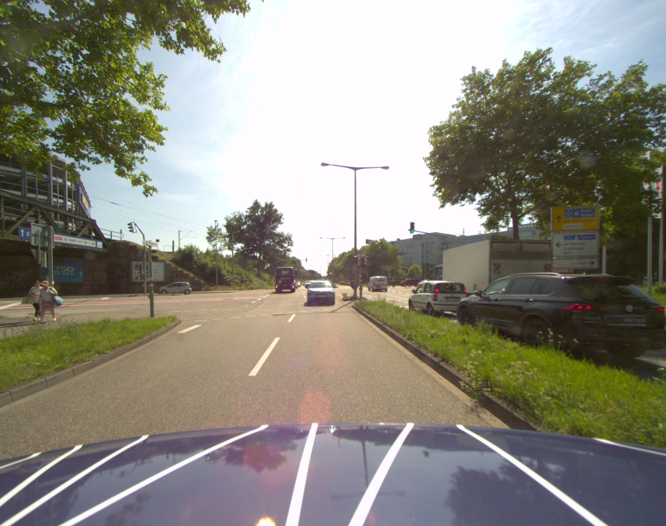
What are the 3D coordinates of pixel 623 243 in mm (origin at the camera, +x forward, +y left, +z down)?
(44295, -41702, -2666)

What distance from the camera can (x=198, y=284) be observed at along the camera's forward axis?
38.0 metres

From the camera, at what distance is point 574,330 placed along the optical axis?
514cm

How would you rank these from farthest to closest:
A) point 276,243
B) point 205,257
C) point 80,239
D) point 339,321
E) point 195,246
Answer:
point 276,243 → point 205,257 → point 195,246 → point 80,239 → point 339,321

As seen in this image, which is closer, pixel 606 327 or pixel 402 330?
pixel 606 327

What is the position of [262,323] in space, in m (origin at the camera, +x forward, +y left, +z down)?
(11.01, 2.92, 2.42)

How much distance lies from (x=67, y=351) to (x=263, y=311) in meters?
10.4

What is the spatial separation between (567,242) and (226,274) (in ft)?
133

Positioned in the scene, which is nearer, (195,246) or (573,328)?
(573,328)

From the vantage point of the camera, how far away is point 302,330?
9.23 meters

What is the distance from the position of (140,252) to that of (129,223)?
573 inches

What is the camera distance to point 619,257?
145 ft

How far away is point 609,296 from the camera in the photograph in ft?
17.4

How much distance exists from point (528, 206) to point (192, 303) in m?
24.8

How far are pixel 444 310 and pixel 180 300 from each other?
68.3ft

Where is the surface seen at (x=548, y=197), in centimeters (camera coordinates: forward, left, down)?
(1722, -1204, -363)

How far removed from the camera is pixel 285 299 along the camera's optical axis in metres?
23.9

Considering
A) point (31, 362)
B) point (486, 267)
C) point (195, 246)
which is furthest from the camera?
point (195, 246)

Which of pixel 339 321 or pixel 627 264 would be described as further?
pixel 627 264

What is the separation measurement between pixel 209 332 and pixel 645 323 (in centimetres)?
1036

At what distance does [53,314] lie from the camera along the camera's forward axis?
33.0ft

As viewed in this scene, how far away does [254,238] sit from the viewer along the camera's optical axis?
6537cm

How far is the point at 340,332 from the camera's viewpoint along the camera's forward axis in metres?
8.97
